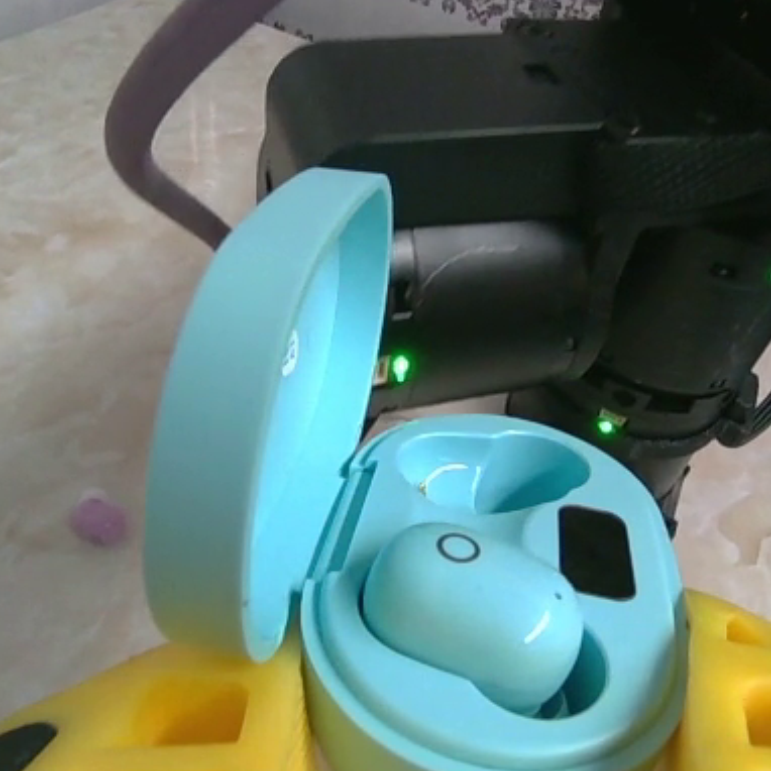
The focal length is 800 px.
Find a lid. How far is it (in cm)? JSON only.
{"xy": [259, 410], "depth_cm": 5.6}
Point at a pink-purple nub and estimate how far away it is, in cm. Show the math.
Location: (101, 517)
Edges: (76, 511), (126, 536)
Apparent span = √((126 - 76)² + (536 - 511)²) = 56 px
Actual span ≈ 2.2 cm
Depth = focal length × actual span / apparent span = 800 × 2.2 / 56 = 31.4 cm
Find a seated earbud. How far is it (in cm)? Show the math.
Location: (461, 612)
Edges: (378, 557), (574, 661)
Apparent span = √((574 - 378)² + (661 - 557)²) = 222 px
Actual span ≈ 2.0 cm
Depth = focal length × actual span / apparent span = 800 × 2.0 / 222 = 7.2 cm
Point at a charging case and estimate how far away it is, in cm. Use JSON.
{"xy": [461, 753], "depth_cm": 6.4}
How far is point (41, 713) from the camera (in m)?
0.064
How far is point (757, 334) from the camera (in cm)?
18.2
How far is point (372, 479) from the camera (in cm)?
9.7
